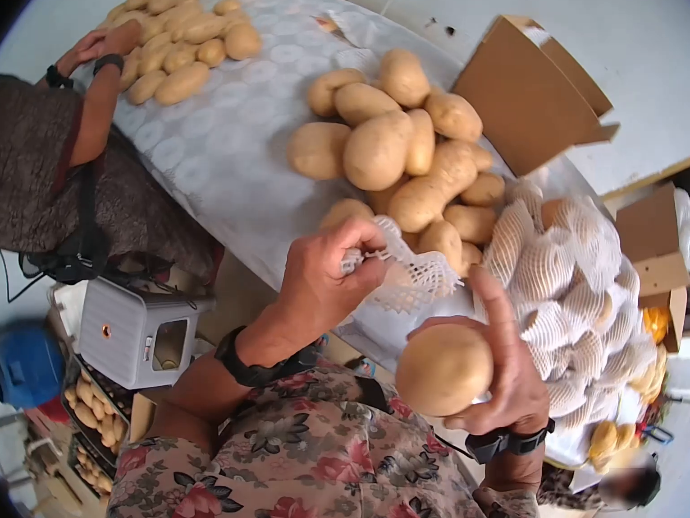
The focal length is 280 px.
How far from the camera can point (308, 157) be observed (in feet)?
1.266

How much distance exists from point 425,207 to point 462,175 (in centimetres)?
12.0

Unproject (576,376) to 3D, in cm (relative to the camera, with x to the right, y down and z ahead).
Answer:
(46.2, 23.5, 37.2)

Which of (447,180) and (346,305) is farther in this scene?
(447,180)

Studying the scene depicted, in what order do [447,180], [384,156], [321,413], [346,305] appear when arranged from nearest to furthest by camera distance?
[346,305] < [321,413] < [384,156] < [447,180]

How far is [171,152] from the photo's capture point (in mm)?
422

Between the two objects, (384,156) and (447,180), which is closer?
(384,156)

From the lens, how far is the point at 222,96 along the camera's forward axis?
1.484ft

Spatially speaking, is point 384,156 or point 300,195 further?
point 300,195

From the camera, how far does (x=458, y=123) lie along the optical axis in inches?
14.22

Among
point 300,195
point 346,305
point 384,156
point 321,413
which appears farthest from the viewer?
point 300,195

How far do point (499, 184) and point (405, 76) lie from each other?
24.7cm

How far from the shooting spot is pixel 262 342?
0.723 ft

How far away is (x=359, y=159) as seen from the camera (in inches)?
13.23

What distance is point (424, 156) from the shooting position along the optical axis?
1.247 ft

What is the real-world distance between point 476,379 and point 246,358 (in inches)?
7.33

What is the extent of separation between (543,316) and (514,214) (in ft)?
0.555

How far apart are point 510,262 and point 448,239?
121 mm

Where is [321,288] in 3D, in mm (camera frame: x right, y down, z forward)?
(-17, 22, 201)

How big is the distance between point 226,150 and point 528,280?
1.771 ft

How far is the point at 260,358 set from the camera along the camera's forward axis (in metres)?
0.221

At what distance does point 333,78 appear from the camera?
40.4 centimetres

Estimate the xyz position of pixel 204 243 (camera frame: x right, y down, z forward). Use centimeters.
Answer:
(-47.2, -5.5, 84.2)
